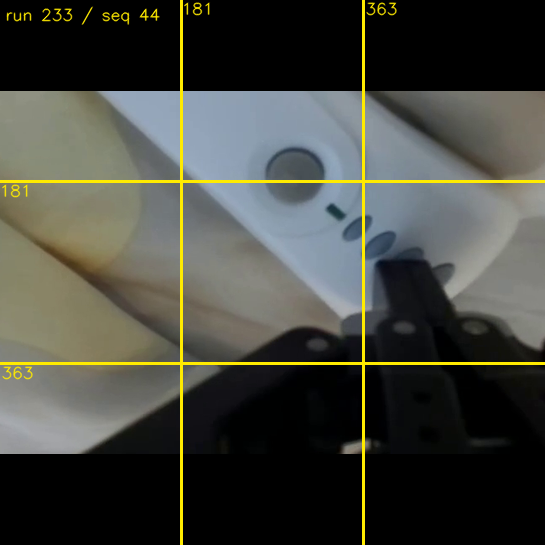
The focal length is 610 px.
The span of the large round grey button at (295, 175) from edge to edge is 1.5 cm.
